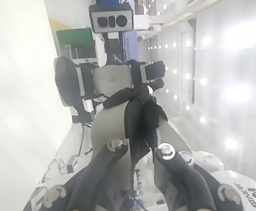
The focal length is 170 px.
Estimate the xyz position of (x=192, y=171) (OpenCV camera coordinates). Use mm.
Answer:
(31, 32, 80)

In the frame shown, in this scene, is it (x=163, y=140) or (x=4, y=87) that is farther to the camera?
(x=4, y=87)

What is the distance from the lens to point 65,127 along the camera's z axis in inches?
25.84

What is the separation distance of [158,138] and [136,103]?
0.04 m

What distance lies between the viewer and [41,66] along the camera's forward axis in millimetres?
532

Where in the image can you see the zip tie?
(140, 126)

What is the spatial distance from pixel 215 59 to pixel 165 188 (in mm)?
5198

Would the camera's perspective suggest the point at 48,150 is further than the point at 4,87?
Yes

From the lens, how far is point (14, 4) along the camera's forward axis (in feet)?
1.47

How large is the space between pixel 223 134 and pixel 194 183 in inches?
208.33

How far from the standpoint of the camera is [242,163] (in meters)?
3.99

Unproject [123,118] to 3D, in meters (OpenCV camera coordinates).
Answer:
(-0.002, 0.009, 0.120)

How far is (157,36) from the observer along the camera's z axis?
7.41 metres

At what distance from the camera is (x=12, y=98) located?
39.6 cm

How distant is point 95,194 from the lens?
0.242ft

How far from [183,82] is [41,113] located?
21.108 ft

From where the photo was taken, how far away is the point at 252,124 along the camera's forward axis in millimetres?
3458

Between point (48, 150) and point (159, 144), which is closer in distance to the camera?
point (159, 144)
